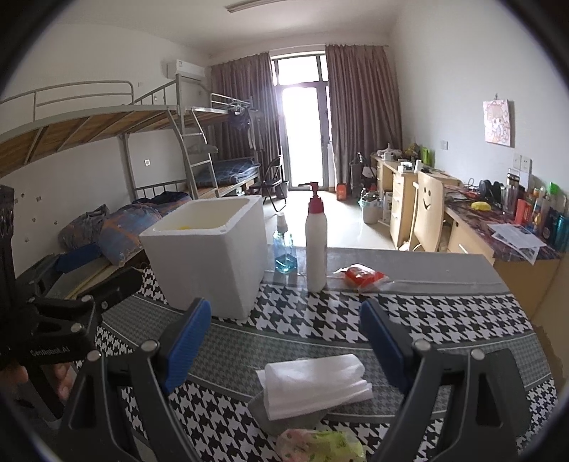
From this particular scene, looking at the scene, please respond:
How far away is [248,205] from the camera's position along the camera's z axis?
14.50 inches

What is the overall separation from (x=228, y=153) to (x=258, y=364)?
13.595 ft

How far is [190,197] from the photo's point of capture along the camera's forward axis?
6.395 ft

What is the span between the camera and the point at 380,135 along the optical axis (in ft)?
10.153

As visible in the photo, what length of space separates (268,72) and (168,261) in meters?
4.005

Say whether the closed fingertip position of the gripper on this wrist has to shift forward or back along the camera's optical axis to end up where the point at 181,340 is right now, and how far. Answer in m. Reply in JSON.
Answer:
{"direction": "back", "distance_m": 0.053}

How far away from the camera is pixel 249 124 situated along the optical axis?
307.4cm

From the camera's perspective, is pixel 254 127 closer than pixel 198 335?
No

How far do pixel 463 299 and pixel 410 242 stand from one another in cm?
120.8

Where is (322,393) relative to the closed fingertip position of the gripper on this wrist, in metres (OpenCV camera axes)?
(0.037, 0.120, 0.053)

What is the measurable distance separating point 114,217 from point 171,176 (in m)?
1.985

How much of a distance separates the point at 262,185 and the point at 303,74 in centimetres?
226.9

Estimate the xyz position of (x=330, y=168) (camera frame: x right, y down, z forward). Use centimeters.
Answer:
(81.6, -131.7, 370.4)

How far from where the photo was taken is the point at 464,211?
71.0cm

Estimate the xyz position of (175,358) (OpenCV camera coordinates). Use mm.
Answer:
(-43, 45, 68)

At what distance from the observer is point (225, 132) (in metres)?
3.638

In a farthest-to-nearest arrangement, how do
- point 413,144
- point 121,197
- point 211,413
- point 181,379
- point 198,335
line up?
point 413,144, point 121,197, point 211,413, point 198,335, point 181,379

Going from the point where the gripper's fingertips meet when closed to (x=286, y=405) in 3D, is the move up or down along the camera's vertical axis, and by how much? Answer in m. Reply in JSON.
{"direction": "down", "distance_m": 0.124}

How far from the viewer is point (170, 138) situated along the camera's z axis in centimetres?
271.8

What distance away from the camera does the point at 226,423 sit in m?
0.185

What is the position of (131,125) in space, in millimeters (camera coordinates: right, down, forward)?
(-1585, -1206, 1588)

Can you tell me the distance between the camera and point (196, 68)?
263.6 centimetres

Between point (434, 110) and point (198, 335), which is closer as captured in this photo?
point (198, 335)

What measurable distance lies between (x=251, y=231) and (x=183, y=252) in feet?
0.393

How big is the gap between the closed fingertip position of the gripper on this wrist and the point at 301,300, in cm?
26.3

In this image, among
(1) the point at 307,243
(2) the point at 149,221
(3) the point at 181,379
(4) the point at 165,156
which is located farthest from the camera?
(4) the point at 165,156
